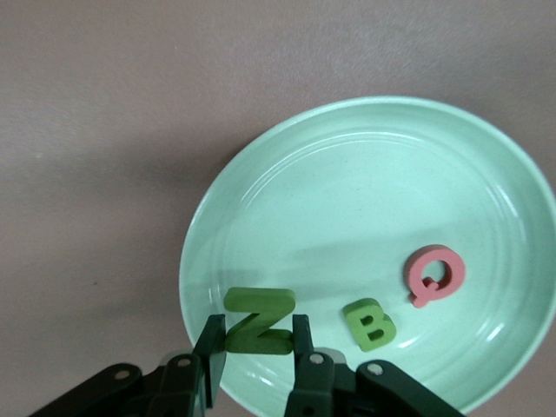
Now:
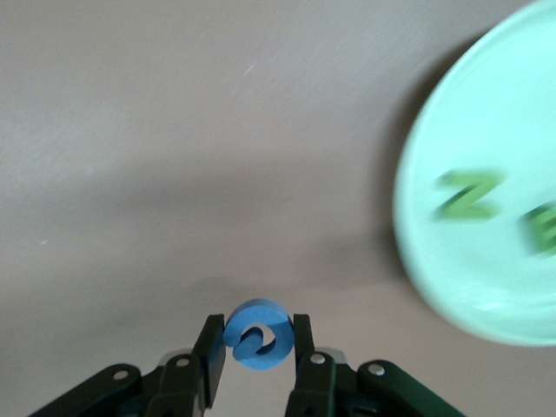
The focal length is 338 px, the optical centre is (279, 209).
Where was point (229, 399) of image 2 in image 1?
out of view
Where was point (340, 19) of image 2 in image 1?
[132, 101]
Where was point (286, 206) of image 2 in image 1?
[99, 287]
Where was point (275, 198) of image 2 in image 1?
[88, 280]
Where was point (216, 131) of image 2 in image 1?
[17, 212]
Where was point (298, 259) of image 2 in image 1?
[119, 339]
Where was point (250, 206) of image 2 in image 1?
[63, 286]
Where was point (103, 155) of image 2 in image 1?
out of view
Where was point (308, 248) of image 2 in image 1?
[128, 329]
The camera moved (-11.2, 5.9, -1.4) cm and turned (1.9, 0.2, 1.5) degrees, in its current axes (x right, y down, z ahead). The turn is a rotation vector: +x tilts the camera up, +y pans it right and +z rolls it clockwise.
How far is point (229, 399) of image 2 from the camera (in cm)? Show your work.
Match in image 1: out of view, so can't triangulate
Depth ≈ 25.0 cm
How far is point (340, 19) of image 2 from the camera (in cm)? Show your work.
Match in image 1: (132, 101)
Lens distortion: small
With the camera's turn undone = (132, 101) rotated by (-1.9, -0.2, -1.5) degrees = (129, 117)
Disparity in x = 129 - 340 = -211 px
Pixels from centre = 129 - 279 = -150 px
Depth = (focal length · move right - pixels from centre · move ahead) / disparity = (338 · (-11.2) - (-150) · (-1.4)) / (-211) = (-3785.6 - 210) / (-211) = -3995.6 / (-211) = 18.9 cm
